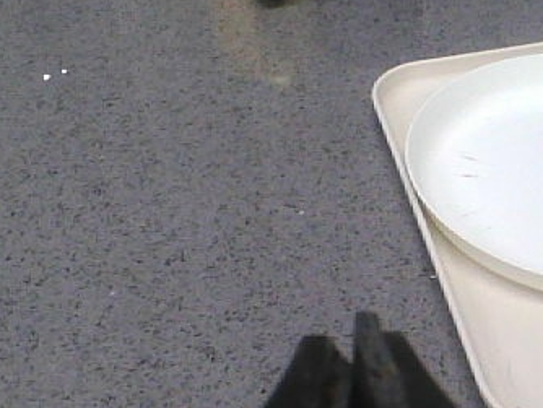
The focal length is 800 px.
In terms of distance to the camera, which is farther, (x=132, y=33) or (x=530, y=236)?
(x=132, y=33)

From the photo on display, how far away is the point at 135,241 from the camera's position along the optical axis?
398 mm

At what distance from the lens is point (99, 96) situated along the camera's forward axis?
0.504 metres

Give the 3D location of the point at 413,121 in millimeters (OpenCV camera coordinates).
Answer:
(76, -45, 423)

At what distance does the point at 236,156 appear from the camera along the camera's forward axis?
442mm

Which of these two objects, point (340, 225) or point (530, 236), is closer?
point (530, 236)

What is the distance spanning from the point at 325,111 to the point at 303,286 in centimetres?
14.0

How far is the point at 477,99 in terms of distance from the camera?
1.457 ft

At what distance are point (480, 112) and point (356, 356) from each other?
0.351 m

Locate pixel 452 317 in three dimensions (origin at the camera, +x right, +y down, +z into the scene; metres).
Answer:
(0.075, 0.047, 0.324)

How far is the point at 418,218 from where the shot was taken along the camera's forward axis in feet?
1.219

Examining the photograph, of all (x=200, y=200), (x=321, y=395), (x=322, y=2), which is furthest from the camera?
(x=322, y=2)

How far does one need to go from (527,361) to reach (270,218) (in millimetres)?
146

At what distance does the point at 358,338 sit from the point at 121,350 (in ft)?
0.809

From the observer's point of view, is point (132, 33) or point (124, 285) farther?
point (132, 33)

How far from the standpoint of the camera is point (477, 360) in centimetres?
30.9

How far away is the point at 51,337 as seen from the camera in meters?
0.359

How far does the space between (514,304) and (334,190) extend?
0.378 ft

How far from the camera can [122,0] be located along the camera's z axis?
0.600 m

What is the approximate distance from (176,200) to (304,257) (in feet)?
0.267

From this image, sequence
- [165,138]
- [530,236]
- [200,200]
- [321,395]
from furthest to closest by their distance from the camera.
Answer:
[165,138], [200,200], [530,236], [321,395]

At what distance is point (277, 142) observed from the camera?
448 millimetres

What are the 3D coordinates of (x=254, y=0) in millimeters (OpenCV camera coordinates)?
(-12, -147, 583)
